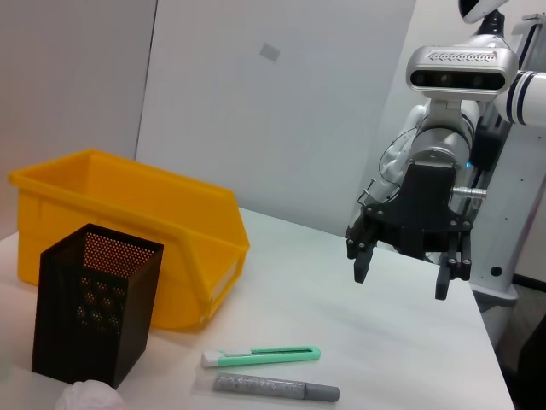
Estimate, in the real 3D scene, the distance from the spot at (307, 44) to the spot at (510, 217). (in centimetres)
About 137.9 centimetres.

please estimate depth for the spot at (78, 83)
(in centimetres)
It's about 68.3 centimetres away.

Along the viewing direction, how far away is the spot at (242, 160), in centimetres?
It's 91.1 centimetres away.

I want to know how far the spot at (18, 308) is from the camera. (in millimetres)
It's about 500 millimetres away.

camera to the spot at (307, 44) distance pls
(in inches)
That's 32.8 inches.

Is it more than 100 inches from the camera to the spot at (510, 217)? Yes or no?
No

